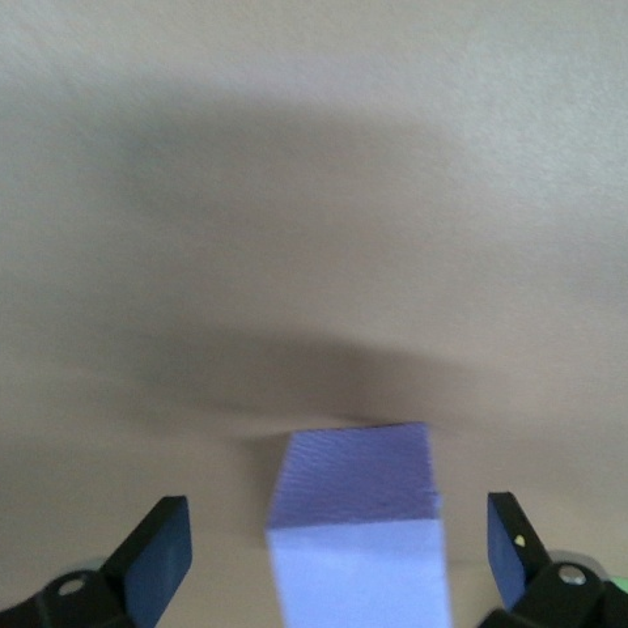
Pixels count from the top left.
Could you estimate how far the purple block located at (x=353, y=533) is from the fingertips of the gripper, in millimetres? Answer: approx. 15 mm
